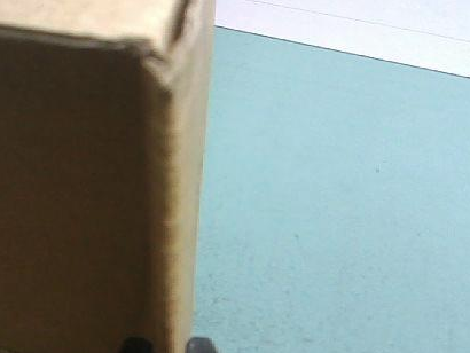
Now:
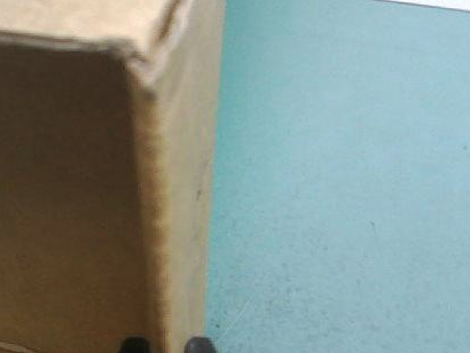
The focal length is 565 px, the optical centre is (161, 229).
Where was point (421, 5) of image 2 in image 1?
[326, 49]
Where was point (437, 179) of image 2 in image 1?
[355, 197]
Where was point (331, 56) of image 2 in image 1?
[247, 83]
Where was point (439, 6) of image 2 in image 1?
[342, 52]
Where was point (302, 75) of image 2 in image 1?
[219, 96]
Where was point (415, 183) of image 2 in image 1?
[335, 200]
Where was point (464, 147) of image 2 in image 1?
[378, 170]
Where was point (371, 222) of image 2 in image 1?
[296, 235]
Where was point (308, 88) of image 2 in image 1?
[226, 108]
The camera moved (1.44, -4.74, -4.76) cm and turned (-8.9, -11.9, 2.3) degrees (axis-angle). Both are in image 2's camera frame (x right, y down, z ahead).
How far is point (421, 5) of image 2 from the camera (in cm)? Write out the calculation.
Match in image 1: (326, 49)
Lens distortion: small
Without the rotation = (326, 49) rotated by (8.9, 11.9, -2.3) degrees = (470, -86)
Disparity in y = -86 - 5 = -91 px
Pixels from centre = -86 - 229 = -315 px
Depth = (focal length * move down - pixels from centre * move ahead) / disparity = (565 * (-4.74) - (-315) * (-4.76)) / (-91) = (-2678.1 - 1499.4) / (-91) = -4177.5 / (-91) = 45.9 cm
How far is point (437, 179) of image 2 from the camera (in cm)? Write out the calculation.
Match in image 1: (355, 197)
Lens distortion: small
Without the rotation = (355, 197) rotated by (8.9, 11.9, -2.3) degrees = (502, 88)
Disparity in y = 88 - 179 = -91 px
Pixels from centre = 88 - 229 = -141 px
Depth = (focal length * move down - pixels from centre * move ahead) / disparity = (565 * (-4.74) - (-141) * (-4.76)) / (-91) = (-2678.1 - 671.16) / (-91) = -3349.26 / (-91) = 36.8 cm
